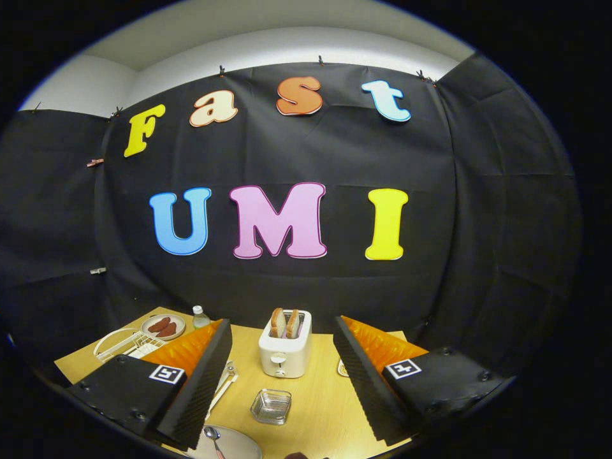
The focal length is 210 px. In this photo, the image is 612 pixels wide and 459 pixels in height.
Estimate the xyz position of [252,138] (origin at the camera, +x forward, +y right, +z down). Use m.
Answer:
(0.747, -0.203, -0.422)

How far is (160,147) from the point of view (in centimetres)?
76.8

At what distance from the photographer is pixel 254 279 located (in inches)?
30.39

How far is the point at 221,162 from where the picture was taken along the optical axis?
0.761 metres

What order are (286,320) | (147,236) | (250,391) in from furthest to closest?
(147,236) > (286,320) > (250,391)

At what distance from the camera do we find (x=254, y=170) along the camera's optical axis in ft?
2.472

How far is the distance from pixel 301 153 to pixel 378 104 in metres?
0.443

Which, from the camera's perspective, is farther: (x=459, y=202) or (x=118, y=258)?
(x=118, y=258)

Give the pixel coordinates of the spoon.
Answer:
[214,438]

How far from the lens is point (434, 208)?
73.0cm

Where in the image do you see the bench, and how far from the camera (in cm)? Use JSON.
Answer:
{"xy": [316, 389], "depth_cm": 39.6}

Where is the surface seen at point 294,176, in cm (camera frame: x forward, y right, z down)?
(74.7, -3.8, -22.2)

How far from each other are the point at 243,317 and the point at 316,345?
0.355 meters

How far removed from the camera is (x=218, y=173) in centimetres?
76.3

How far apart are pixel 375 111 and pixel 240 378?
3.883 ft

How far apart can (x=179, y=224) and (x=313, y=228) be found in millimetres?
569

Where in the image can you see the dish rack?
(122,344)

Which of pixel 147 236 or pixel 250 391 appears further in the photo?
pixel 147 236

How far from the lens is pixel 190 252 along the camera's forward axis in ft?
2.571

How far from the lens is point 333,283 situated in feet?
2.486

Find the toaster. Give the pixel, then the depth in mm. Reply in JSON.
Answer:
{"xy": [285, 352], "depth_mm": 411}
